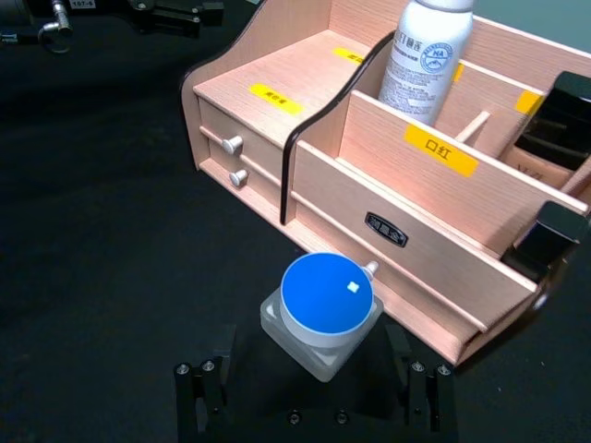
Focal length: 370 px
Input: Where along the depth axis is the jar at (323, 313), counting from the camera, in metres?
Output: Approx. 0.200 metres
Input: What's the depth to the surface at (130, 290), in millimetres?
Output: Approx. 263 millimetres
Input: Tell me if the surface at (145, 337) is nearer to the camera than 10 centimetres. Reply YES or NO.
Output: NO
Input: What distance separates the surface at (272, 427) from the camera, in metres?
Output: Approx. 0.101 metres
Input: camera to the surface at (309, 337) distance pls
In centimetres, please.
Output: Approx. 19.9 centimetres
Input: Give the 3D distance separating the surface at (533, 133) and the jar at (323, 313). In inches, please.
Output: Approx. 6.4 inches
